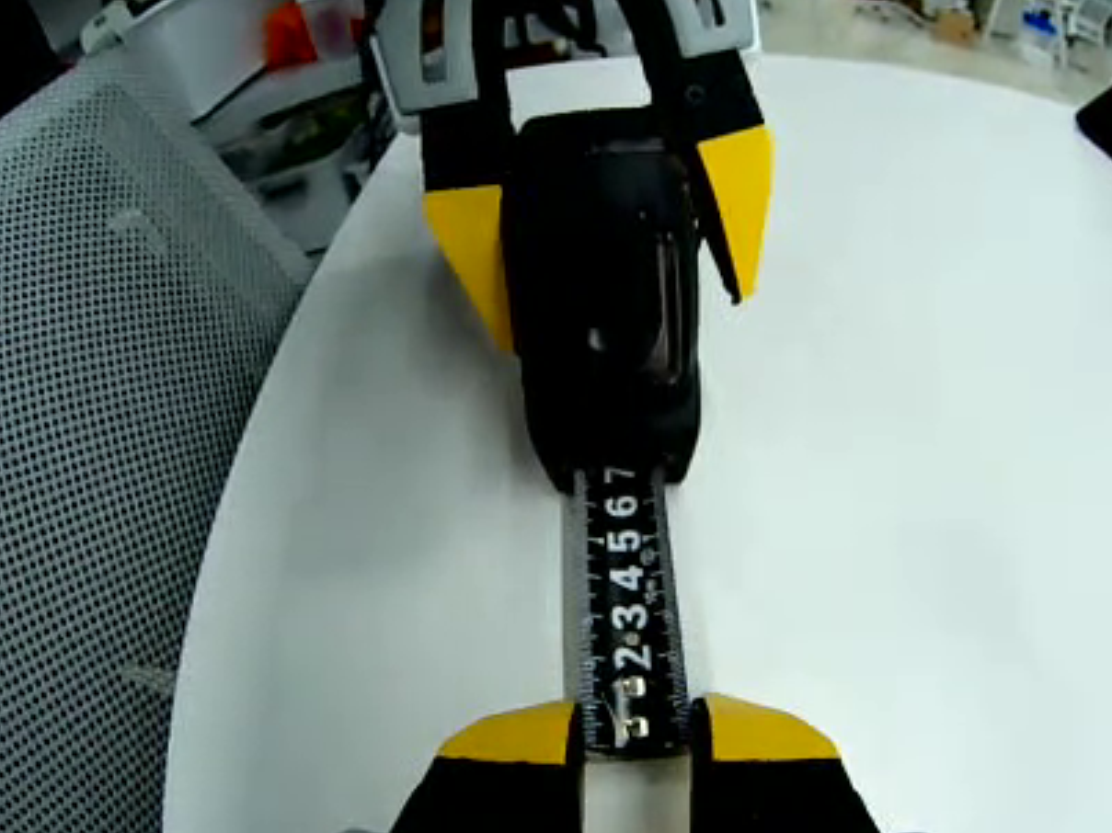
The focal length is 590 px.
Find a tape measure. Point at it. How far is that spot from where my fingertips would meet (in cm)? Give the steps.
Where the fingertips would meet: at (656, 676), depth ≈ 12.5 cm
Tape measure: at (627, 619), depth ≈ 12.6 cm
Ahead = object depth - fingertip depth = 12.6 - 12.5 = 0.1 cm
Right of the fingertips ≈ -0.6 cm
Down from the fingertips ≈ -1.5 cm
Distance = sqrt(ahead^2 + right^2 + down^2) = sqrt(0.1^2 + (-0.6)^2 + (-1.5)^2) = 1.6 cm
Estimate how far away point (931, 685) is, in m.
0.124
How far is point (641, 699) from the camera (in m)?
0.113
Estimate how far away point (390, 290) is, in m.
0.227
